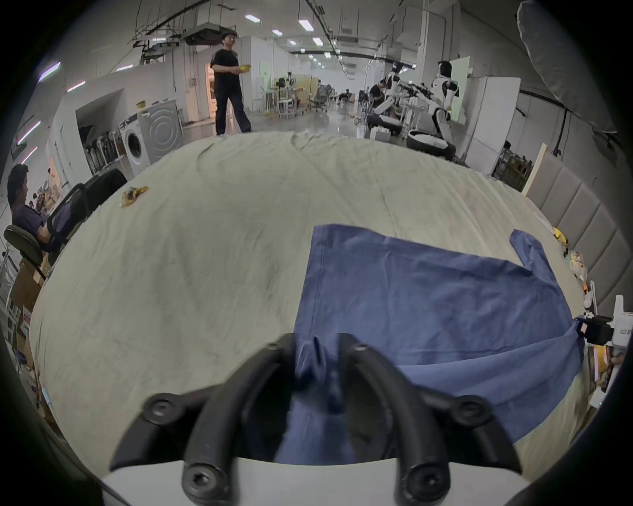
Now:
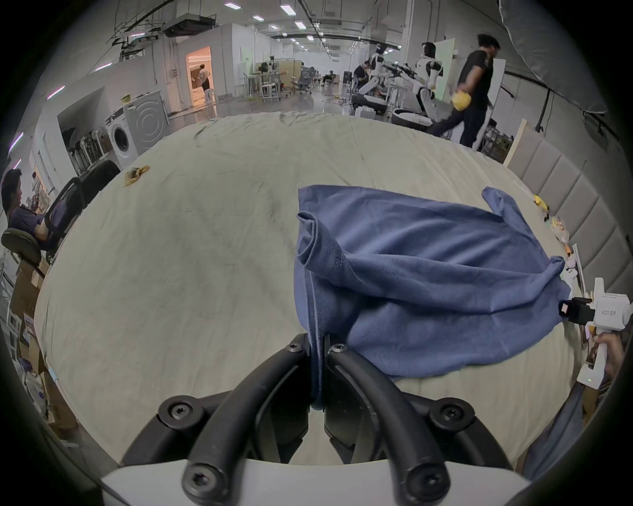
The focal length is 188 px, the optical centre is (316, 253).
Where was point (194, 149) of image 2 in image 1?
[195, 172]
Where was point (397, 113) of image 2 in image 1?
[412, 134]
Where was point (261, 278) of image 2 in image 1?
hidden
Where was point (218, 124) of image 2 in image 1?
[225, 143]
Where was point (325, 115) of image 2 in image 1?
[341, 138]
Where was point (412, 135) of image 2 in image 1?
[433, 165]
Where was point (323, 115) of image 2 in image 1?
[339, 138]
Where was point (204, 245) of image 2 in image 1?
[187, 317]
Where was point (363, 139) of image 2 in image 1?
[383, 171]
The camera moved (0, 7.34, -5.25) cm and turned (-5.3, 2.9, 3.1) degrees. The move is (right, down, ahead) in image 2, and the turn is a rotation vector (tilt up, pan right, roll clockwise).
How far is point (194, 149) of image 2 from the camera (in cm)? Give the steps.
In image 1: (195, 172)
Lens distortion: too large to triangulate
Depth ≈ 43.4 cm
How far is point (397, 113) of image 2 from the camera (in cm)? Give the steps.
In image 1: (412, 134)
Lens distortion: too large to triangulate
Depth ≈ 210.9 cm
